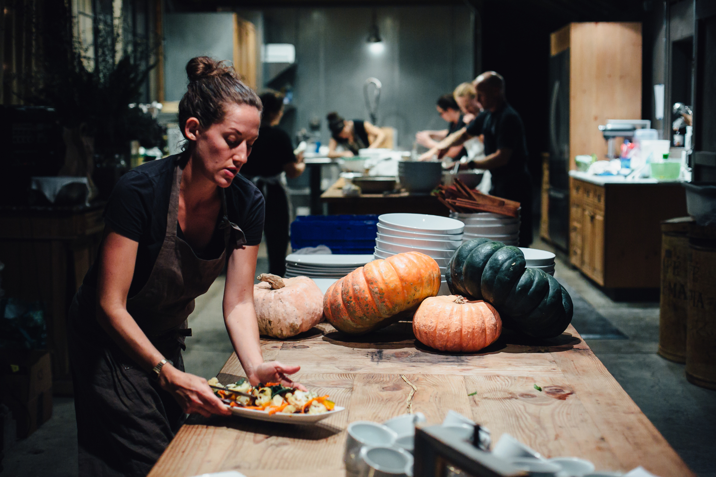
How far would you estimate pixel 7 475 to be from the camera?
8.96 ft

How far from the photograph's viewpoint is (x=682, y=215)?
17.6 ft

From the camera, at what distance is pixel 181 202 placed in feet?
5.14

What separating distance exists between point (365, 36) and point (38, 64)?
674 centimetres

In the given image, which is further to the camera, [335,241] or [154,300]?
[335,241]

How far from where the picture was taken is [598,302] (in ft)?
18.4

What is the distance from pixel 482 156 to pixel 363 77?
5.30 meters

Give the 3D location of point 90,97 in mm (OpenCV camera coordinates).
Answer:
(-1582, -833, 3834)

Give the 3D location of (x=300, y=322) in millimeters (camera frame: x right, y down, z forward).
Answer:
(-179, 262, 2016)

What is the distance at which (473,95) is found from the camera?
6.20 m

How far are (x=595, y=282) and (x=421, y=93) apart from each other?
5.34 meters

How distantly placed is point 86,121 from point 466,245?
2.80 metres

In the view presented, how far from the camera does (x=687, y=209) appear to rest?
3.75 meters

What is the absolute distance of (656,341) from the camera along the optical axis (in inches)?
177

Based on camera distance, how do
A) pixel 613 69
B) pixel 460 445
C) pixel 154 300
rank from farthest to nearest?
pixel 613 69
pixel 154 300
pixel 460 445

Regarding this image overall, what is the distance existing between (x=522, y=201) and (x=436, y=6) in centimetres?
659

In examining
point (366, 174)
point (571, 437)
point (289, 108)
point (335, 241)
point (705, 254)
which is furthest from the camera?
point (289, 108)

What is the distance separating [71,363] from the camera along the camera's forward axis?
1.78m

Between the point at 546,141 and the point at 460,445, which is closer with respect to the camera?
the point at 460,445

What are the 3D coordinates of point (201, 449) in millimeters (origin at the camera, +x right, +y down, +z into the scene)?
(-307, 414, 1271)

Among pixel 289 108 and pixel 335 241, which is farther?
pixel 289 108

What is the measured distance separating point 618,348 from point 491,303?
111 inches

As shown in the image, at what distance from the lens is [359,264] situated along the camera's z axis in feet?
8.16
